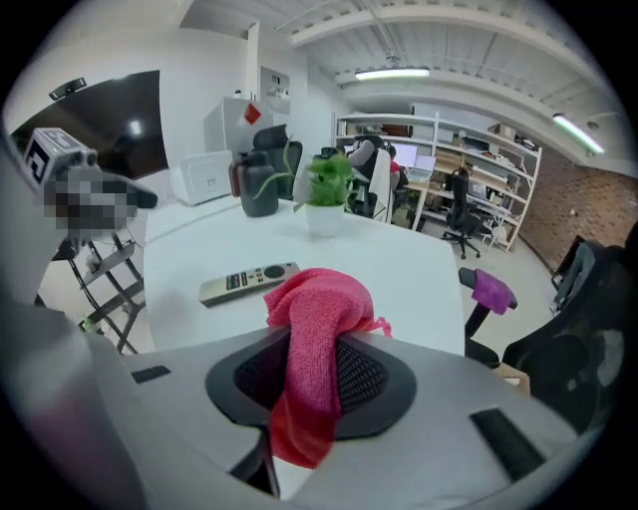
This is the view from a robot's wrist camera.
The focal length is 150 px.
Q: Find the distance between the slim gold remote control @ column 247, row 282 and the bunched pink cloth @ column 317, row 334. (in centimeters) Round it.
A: ~17 cm
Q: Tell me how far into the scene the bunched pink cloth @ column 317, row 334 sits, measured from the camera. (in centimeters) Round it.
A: ~8 cm
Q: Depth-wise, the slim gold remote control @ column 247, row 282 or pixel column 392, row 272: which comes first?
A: The slim gold remote control @ column 247, row 282
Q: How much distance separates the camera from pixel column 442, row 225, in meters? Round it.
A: ~2.28 m
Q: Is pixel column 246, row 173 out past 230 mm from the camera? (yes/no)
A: Yes
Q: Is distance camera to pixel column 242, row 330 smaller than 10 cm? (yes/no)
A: No
